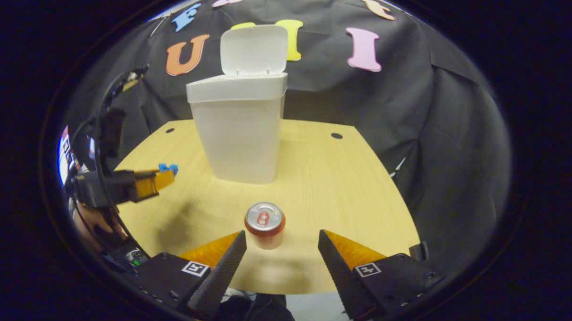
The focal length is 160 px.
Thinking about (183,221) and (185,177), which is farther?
(185,177)

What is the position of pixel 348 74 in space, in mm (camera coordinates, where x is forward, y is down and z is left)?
(563, -450, -282)

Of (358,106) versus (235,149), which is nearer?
(235,149)

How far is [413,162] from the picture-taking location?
0.729 m

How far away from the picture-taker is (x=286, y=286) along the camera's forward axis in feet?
0.576

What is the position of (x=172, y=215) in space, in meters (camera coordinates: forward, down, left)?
(0.274, 0.140, 0.273)

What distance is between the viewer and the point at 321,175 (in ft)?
1.384

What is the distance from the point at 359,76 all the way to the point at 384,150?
51.4 centimetres

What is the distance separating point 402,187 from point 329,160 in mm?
781

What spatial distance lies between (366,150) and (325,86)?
1.209ft

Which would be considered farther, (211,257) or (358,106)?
(358,106)

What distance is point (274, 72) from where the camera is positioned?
364 mm

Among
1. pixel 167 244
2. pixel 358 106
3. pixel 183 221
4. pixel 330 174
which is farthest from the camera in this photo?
pixel 358 106

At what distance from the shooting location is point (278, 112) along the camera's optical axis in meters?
0.274

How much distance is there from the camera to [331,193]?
0.367 metres

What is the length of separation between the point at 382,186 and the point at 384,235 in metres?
0.176

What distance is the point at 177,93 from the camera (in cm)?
64.7

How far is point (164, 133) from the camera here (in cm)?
64.1

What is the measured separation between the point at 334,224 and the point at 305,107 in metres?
0.606

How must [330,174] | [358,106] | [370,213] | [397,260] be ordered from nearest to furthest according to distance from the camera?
1. [397,260]
2. [370,213]
3. [330,174]
4. [358,106]

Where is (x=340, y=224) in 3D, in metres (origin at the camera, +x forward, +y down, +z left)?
(0.291, 0.152, -0.118)

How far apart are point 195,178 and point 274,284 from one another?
1.196 ft

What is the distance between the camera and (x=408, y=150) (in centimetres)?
77.7
